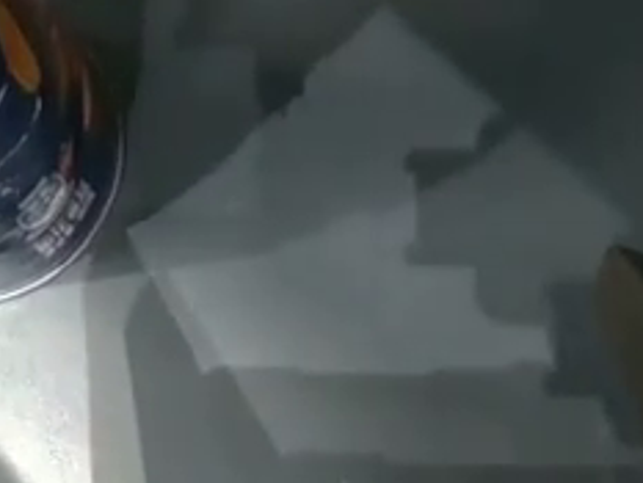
What distance separates pixel (332, 247) from the camera in cm? A rough figure will do.
Answer: 20
Pixel (136, 249) is how far from the camera in cm? A rough figure will do.
Answer: 20
Give me the depth of pixel (536, 277). (in cm) A rough figure will do.
Answer: 20
depth of pixel (600, 476)
(in cm) A rough figure will do.
Answer: 19
how far away is pixel (202, 56) from the camera in this shot
(in cm) A rough figure will do.
Answer: 21
